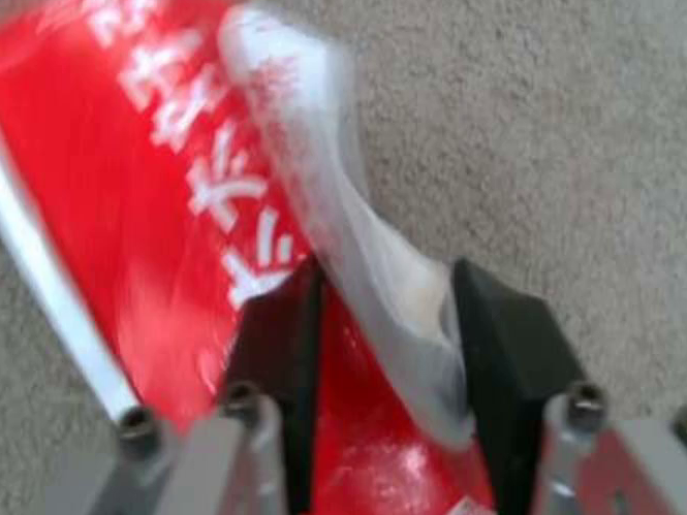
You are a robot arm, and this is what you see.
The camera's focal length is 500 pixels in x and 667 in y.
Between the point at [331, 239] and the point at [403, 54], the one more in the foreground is the point at [331, 239].
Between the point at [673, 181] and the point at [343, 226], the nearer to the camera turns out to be the point at [343, 226].
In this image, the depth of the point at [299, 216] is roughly 14 centimeters.
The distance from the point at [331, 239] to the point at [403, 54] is 8 centimeters.
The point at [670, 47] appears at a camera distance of 22 centimeters.
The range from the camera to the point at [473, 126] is 20 centimeters.
